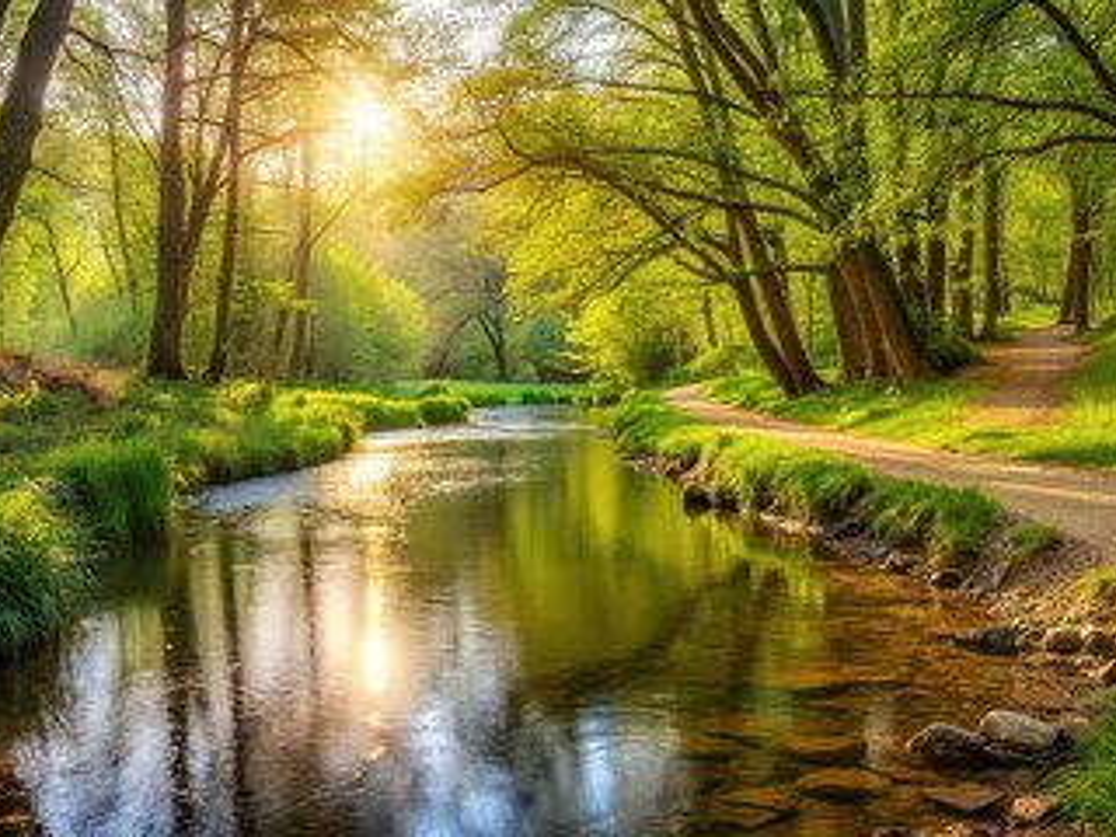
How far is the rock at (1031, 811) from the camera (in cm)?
479.3
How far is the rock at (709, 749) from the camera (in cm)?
603.5
